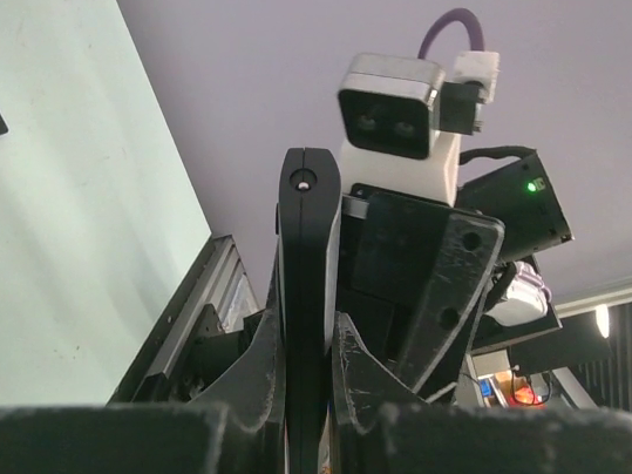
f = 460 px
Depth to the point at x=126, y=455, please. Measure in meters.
Roughly 0.034 m.
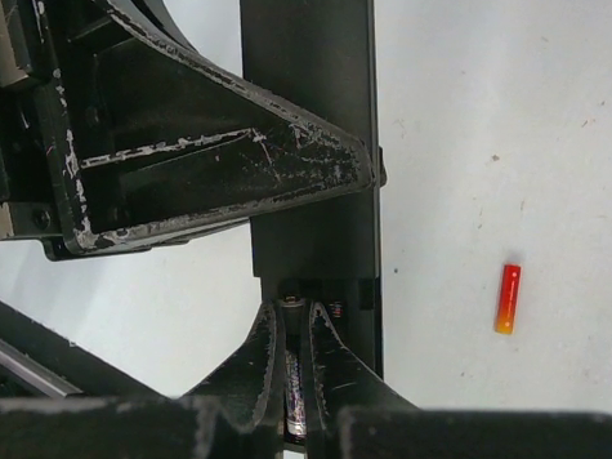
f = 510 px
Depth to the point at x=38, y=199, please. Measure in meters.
Roughly 0.159 m.
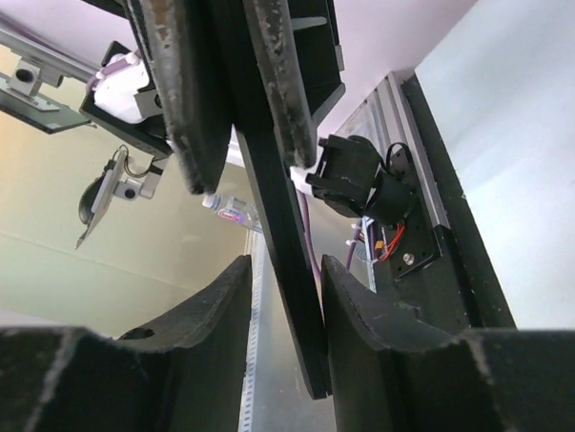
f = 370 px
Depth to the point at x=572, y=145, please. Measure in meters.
Roughly 0.343 m.
